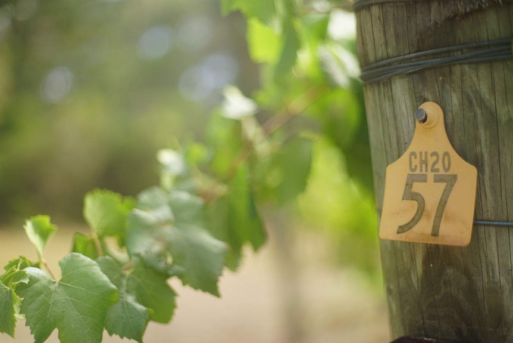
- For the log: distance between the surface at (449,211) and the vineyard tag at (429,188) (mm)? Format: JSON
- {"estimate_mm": 19}
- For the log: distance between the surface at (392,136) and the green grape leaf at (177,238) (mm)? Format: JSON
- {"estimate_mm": 180}
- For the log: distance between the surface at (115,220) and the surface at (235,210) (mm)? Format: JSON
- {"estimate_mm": 134}
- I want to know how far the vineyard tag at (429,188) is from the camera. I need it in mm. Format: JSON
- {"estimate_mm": 459}
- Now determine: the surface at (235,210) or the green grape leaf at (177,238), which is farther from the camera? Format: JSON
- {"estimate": "surface at (235,210)"}
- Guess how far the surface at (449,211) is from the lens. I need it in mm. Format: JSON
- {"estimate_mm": 451}
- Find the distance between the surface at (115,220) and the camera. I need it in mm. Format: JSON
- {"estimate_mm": 576}
